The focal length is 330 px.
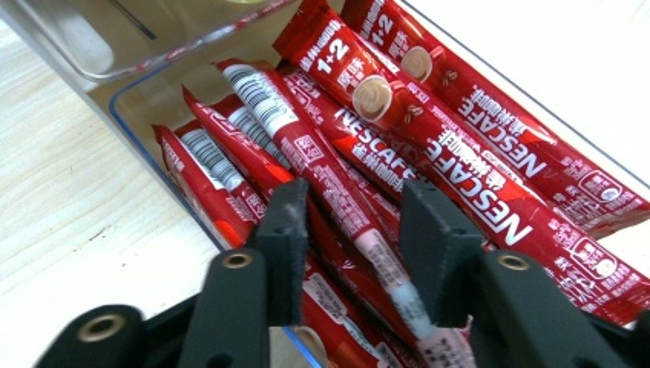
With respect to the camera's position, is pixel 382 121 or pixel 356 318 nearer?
pixel 356 318

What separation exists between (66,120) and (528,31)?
33.8 centimetres

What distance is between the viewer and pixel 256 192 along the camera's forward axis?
4.02 inches

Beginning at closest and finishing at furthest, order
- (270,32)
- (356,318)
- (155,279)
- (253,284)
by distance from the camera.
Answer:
(253,284) < (356,318) < (270,32) < (155,279)

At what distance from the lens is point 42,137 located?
21.6cm

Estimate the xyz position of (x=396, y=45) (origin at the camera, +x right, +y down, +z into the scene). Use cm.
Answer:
(3.0, -5.9, 14.1)

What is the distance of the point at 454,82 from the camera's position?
5.19 inches

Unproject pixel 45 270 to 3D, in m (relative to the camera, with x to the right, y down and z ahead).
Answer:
(-0.146, 0.045, 0.172)

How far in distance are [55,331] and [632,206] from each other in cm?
24.6

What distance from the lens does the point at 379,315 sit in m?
0.084

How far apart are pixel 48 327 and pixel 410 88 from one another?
195 mm

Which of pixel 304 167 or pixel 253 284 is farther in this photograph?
pixel 304 167

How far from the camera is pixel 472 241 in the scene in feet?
0.223

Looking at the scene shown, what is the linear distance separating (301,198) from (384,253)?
25mm

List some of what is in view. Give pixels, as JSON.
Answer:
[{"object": "clear plastic tray", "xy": [144, 131]}]

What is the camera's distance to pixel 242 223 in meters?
0.091

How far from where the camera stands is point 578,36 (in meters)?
0.248

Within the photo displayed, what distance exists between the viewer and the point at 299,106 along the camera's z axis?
116 mm
